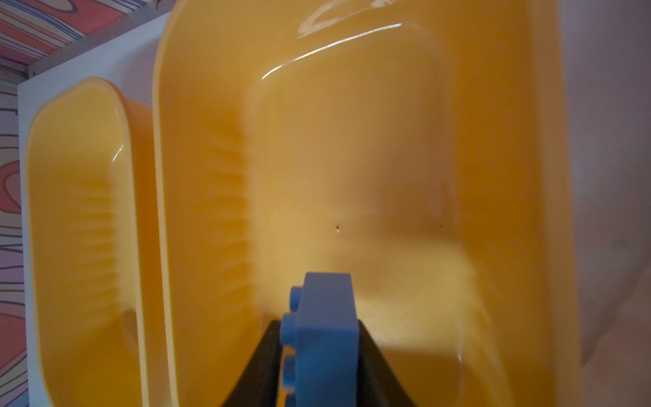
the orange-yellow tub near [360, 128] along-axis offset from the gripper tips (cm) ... 8.3
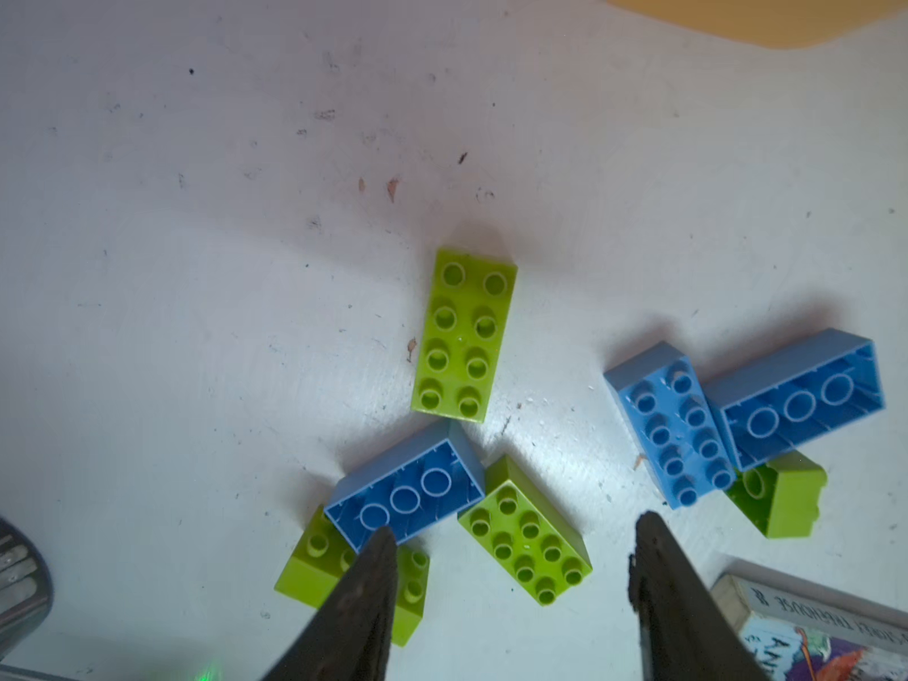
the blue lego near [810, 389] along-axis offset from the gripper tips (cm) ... 7.1
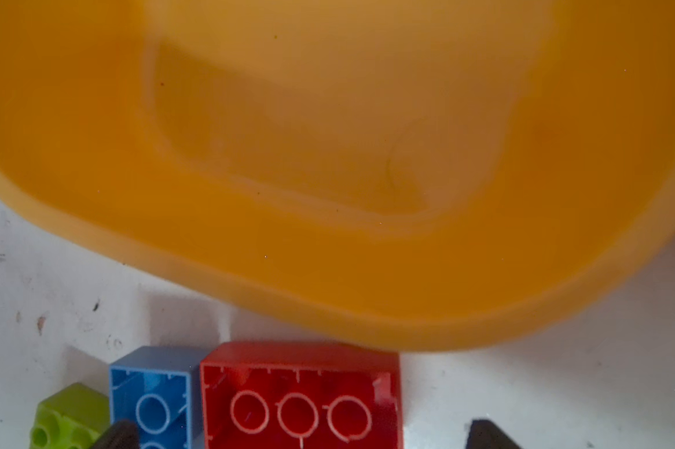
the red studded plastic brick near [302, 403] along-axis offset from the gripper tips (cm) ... 2.8
